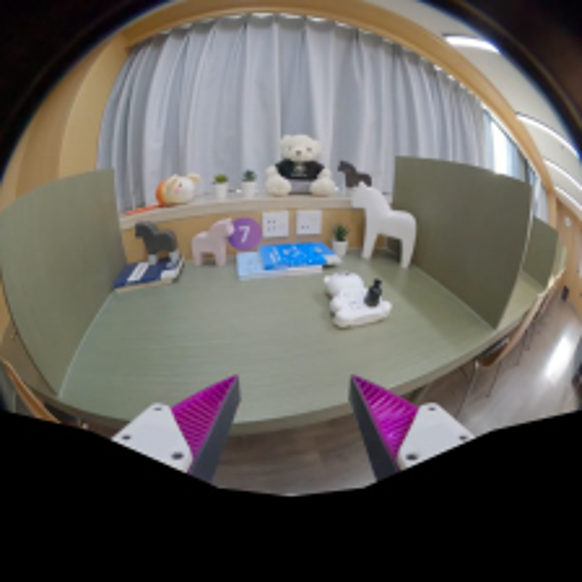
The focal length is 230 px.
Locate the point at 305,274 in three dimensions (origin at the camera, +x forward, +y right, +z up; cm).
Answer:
(65.9, 4.0, 4.7)

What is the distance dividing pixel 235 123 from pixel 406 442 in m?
1.282

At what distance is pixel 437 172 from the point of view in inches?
20.54

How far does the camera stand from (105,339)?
1.255 feet

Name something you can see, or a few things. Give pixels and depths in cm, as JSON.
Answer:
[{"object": "blue-and-white card", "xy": [289, 258], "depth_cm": 69.1}, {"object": "charger", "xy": [375, 294], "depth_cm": 43.9}, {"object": "low wooden shelf", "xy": [248, 203], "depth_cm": 69.7}, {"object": "plush white bear", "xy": [300, 162], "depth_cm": 72.5}, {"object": "broad olive-green table", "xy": [235, 352], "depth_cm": 39.5}]

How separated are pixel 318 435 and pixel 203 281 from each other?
2.909 feet

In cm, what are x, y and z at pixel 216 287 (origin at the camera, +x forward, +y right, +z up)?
(59.4, -20.1, 0.9)

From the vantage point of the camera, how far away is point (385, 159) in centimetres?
113.8

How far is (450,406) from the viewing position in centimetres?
95.1

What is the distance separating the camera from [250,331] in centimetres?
44.4

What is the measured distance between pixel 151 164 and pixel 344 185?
0.890 metres

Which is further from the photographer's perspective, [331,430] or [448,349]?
[331,430]

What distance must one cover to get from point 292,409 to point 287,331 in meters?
0.174

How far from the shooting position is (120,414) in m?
0.242

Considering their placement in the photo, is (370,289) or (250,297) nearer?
(370,289)

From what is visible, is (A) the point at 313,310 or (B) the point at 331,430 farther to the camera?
(B) the point at 331,430

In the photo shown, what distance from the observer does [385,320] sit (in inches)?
18.61

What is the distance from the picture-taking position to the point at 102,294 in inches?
19.54
